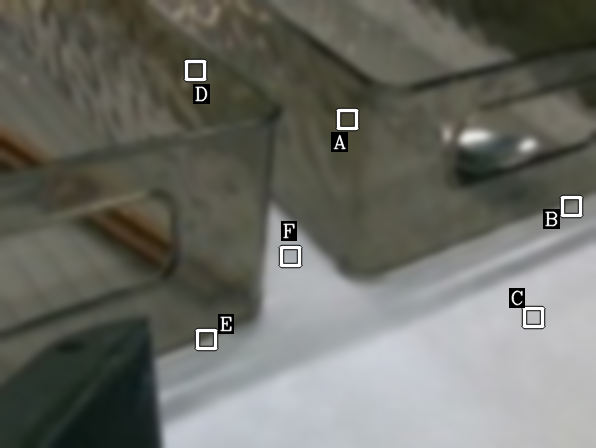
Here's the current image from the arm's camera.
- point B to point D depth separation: 8 centimetres
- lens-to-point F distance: 30 centimetres
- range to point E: 27 centimetres
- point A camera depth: 27 centimetres
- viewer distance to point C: 29 centimetres
